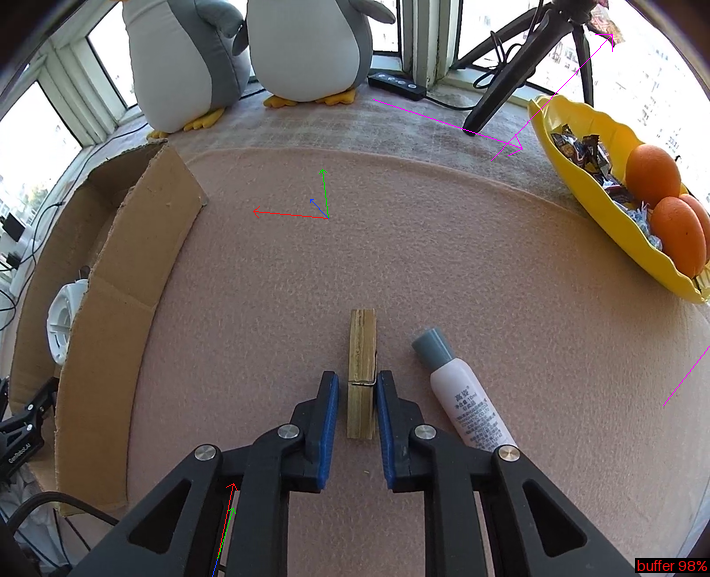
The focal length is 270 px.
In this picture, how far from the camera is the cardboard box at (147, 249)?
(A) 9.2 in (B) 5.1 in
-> B
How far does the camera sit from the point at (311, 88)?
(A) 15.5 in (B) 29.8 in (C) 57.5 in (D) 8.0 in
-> D
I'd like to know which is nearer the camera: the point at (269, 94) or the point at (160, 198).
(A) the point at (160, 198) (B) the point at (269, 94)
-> A
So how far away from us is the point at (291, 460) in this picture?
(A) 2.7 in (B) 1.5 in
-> A
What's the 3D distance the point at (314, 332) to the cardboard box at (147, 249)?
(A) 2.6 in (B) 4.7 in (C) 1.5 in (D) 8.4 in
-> B
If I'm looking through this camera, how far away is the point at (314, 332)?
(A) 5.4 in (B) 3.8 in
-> A
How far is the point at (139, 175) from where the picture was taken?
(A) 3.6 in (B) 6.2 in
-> B
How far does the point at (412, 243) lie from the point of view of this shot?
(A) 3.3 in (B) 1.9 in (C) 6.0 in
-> C
